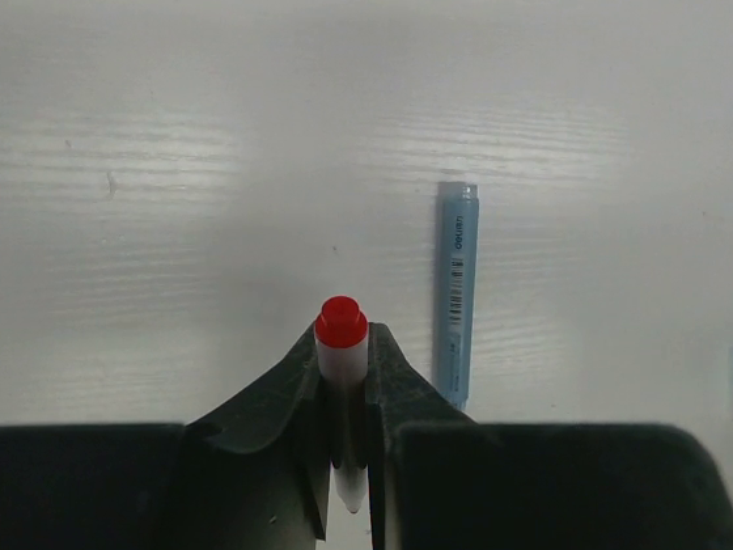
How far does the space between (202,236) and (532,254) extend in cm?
11.8

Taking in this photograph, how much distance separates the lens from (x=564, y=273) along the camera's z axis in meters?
0.194

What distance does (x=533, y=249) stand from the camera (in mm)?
190

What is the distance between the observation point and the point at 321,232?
0.175 metres

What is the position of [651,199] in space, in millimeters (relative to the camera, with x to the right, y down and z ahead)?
(108, -29, 193)

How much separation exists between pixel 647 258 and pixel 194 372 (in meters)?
0.177

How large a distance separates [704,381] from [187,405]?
0.704 feet

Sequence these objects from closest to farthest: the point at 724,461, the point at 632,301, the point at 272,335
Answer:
the point at 272,335
the point at 632,301
the point at 724,461

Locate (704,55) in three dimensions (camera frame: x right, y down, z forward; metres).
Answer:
(0.122, -0.079, 0.181)

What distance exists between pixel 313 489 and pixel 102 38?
0.461ft

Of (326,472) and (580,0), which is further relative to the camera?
(580,0)

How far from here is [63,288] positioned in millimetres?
165

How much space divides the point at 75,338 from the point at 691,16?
23.9 centimetres

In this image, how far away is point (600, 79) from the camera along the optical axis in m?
0.177

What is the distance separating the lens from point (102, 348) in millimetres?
172

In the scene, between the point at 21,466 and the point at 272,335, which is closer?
the point at 21,466

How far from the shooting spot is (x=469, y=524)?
0.030 metres

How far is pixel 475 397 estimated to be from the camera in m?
0.202

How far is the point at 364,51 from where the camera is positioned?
0.162 metres

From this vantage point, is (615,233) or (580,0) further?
(615,233)

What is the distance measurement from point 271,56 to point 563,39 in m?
0.098

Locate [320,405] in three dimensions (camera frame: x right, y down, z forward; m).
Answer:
(-0.009, 0.024, 0.094)

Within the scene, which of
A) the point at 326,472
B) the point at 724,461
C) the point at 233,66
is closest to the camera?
the point at 326,472
